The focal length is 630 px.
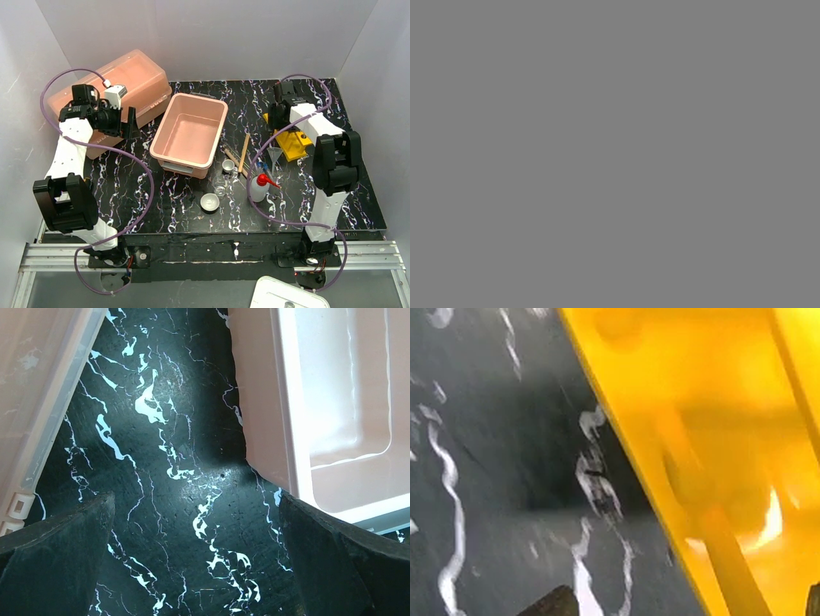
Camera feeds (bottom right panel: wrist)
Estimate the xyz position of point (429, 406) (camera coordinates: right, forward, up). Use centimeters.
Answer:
(-5.3, 19.4, 1.6)

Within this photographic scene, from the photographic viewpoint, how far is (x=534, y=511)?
20.2cm

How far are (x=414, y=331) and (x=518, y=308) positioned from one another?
0.029 meters

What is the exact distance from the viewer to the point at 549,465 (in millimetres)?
199

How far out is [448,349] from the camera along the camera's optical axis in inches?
7.48

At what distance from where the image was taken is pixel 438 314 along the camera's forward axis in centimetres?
18.8

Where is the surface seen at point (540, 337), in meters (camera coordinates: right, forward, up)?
(-0.020, 0.189, 0.035)

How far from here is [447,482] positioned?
0.200m

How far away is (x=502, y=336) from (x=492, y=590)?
80 mm

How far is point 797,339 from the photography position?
0.098 m

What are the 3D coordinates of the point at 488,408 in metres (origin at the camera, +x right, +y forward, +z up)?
(-0.036, 0.194, 0.015)

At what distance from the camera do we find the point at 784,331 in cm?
9.9

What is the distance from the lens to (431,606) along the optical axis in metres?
0.211

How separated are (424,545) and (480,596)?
0.024 metres

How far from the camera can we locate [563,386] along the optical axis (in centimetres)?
19.2
